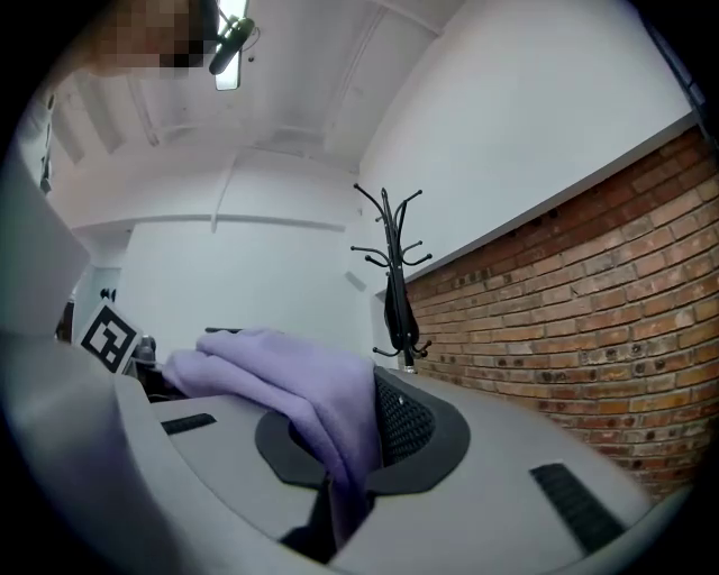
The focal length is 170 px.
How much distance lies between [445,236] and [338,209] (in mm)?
1256

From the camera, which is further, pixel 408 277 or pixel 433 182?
pixel 408 277

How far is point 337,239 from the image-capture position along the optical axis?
1.59 meters

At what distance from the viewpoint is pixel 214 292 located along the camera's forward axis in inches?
41.53

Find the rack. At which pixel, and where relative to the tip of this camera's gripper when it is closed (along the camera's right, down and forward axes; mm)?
[393,264], offset (114, -131, 511)

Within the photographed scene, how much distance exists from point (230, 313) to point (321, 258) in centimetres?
86.7

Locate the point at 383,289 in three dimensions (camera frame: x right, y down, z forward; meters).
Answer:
(0.144, 0.028, 1.287)

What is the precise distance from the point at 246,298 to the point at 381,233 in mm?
1184

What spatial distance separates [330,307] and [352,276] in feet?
1.04

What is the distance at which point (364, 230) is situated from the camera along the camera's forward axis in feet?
5.44

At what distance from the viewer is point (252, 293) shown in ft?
3.85

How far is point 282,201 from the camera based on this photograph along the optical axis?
1443 mm

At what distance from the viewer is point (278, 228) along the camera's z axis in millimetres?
1382

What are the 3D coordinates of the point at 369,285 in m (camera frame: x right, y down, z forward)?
(0.036, 0.003, 1.452)

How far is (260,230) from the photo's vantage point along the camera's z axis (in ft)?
4.32

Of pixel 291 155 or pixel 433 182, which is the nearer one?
pixel 433 182

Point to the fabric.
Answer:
(303,393)

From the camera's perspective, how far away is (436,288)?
3.221ft
